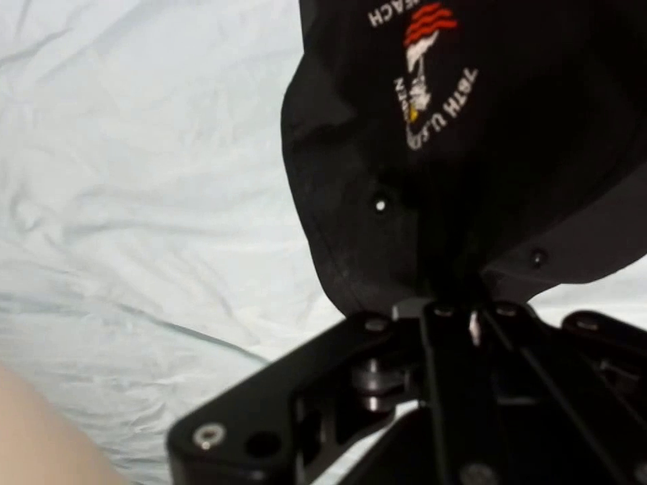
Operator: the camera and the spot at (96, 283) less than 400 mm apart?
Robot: No.
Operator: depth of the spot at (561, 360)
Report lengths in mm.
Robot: 96 mm.
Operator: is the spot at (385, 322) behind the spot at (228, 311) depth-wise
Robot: No.
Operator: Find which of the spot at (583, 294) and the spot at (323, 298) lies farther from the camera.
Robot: The spot at (323, 298).
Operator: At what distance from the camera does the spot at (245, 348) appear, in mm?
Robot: 714 mm.
